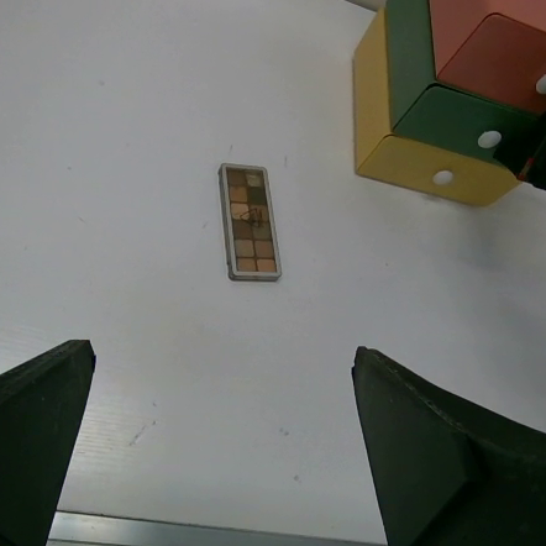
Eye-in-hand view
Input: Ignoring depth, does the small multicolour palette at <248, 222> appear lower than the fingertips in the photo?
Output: No.
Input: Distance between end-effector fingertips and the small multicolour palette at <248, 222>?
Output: Around 35.9 centimetres.
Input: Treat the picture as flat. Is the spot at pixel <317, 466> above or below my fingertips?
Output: Below.
